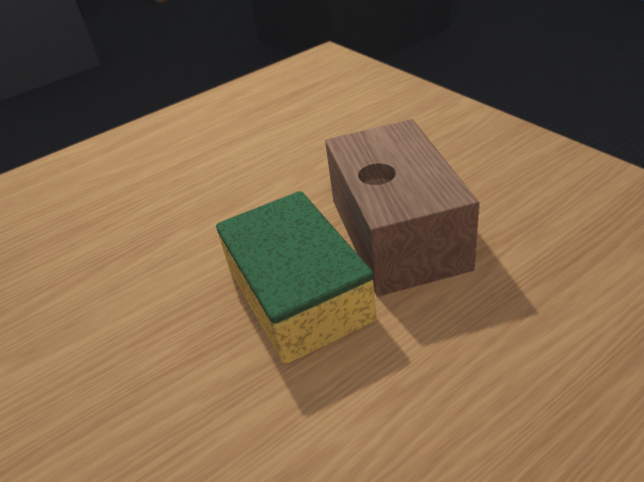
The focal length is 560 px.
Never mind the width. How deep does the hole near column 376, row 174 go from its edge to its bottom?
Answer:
about 11 mm
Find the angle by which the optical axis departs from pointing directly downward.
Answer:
about 50°
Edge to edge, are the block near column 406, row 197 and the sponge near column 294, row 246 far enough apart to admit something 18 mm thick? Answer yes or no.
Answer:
no
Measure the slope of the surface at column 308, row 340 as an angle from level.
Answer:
about 90°
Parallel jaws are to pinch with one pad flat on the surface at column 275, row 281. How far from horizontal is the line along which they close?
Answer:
about 90°
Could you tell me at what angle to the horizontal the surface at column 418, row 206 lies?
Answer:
about 0°
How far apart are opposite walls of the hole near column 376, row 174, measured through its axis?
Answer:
about 23 mm
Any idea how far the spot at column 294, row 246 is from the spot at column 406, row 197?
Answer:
about 68 mm
